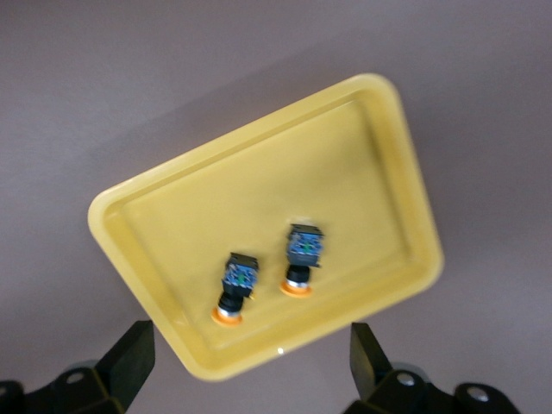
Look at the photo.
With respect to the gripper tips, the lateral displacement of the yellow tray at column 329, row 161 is 2.7in right.
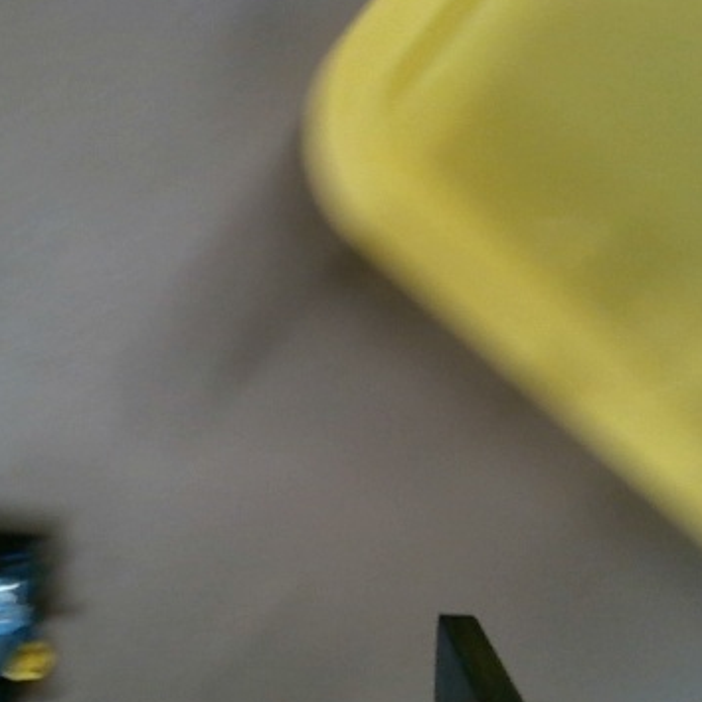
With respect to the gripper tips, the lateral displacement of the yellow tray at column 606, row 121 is 4.3in right.
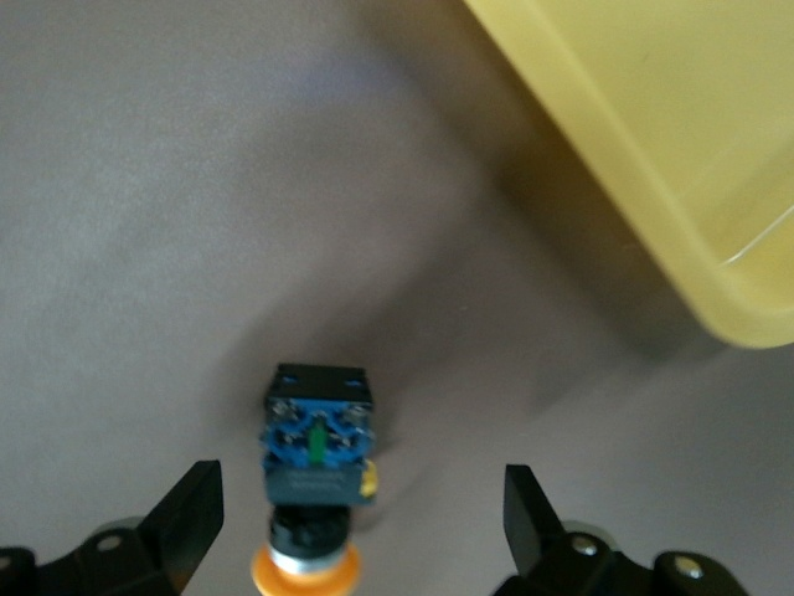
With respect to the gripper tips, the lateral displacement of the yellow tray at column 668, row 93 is 4.1in right.
